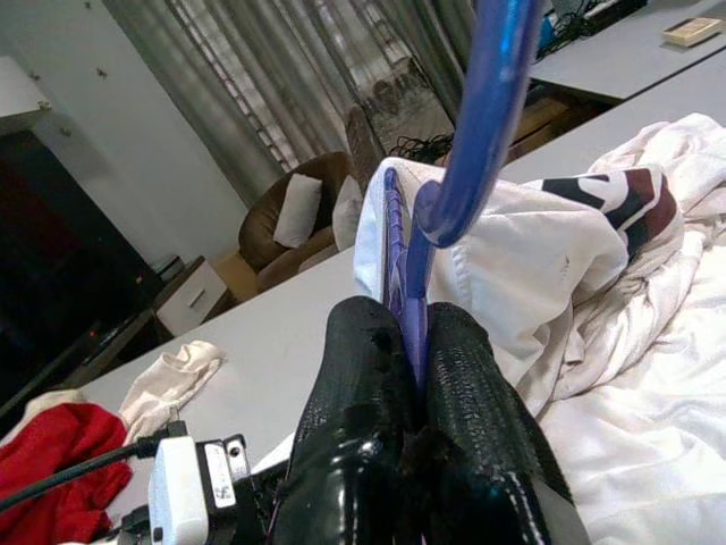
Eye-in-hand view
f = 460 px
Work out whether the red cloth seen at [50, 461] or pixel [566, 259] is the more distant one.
The red cloth seen at [50, 461]
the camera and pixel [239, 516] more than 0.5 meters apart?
No
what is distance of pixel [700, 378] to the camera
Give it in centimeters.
~25.7 centimeters
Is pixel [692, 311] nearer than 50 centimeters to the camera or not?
Yes
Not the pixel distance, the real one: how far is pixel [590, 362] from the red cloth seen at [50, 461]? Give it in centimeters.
~61.6 centimeters
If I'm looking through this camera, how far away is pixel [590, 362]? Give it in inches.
~11.0 inches
